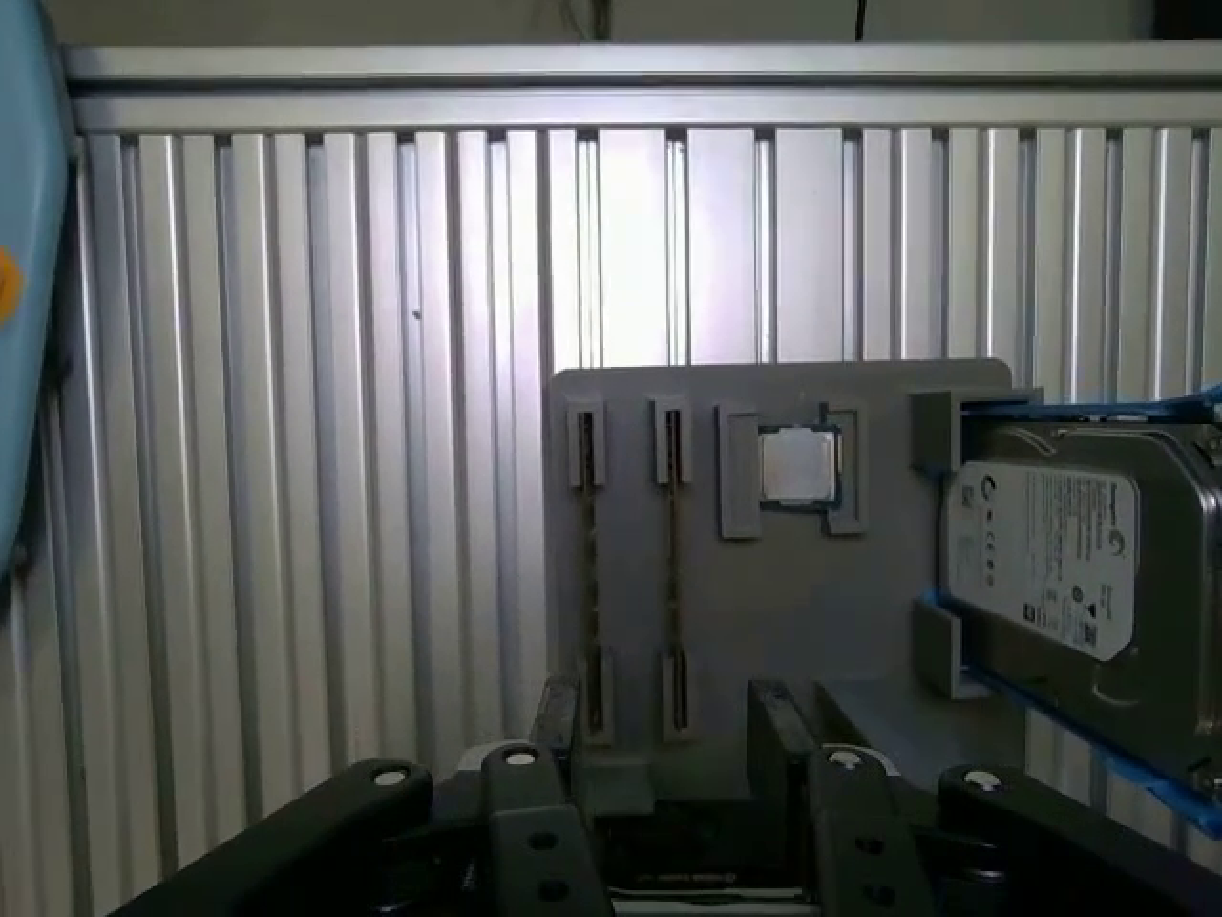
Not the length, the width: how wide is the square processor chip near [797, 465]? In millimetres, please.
32 millimetres
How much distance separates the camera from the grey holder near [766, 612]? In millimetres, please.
336 millimetres
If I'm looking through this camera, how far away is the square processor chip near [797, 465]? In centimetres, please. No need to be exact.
32 centimetres
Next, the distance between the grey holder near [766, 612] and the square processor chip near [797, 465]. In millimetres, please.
67 millimetres
